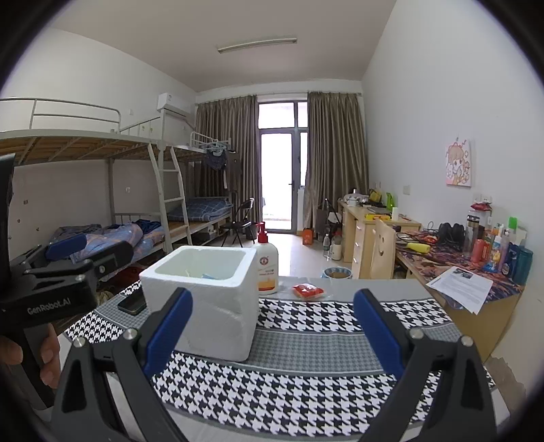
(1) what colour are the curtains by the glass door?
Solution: The curtains are greyish brown.
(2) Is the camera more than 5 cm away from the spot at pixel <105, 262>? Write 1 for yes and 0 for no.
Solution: 1
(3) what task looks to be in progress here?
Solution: Probably tabletop pick-and-place with a hand-held gripper
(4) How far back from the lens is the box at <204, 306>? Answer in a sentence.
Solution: From the lens, the box at <204, 306> is about 28.2 cm away.
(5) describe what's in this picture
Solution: A gripper with blue-tipped jaws is held over a table with a patterned cover, a white bin and a pump bottle, in a dorm-like room with bunk beds, desks and a glass door at the back.
